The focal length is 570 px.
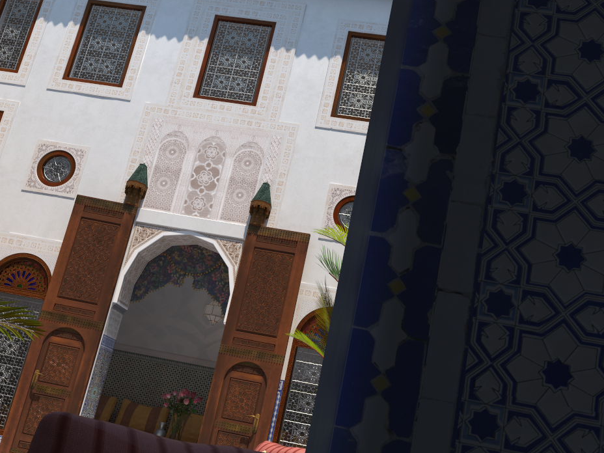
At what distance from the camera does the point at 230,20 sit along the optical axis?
6.25 meters

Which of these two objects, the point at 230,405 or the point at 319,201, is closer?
the point at 230,405

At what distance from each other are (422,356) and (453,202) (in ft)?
0.26

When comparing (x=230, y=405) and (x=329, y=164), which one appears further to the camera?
(x=329, y=164)

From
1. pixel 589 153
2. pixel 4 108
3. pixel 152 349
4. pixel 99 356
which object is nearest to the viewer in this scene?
pixel 589 153

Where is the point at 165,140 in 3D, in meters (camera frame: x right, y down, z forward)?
(-1.32, -0.81, 5.76)

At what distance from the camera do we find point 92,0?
648 centimetres

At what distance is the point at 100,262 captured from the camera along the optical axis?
5248mm

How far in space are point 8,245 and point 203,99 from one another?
233cm

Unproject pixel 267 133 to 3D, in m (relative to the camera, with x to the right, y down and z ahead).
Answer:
(-0.33, -0.88, 5.70)

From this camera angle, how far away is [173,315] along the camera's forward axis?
7477 millimetres

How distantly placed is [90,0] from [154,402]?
4.62m

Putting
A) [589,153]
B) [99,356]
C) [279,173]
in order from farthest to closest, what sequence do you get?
[279,173] > [99,356] > [589,153]

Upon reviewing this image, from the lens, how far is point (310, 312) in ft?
16.4

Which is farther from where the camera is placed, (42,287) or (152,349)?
(152,349)

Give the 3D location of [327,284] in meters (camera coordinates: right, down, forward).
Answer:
(0.23, 0.52, 5.08)

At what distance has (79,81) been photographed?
610cm

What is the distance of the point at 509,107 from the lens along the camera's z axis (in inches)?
12.0

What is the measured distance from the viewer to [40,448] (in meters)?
0.89

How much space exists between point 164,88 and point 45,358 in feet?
9.38

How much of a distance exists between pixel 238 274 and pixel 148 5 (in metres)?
3.15

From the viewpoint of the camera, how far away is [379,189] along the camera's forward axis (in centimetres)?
29

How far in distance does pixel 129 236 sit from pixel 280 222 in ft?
4.62
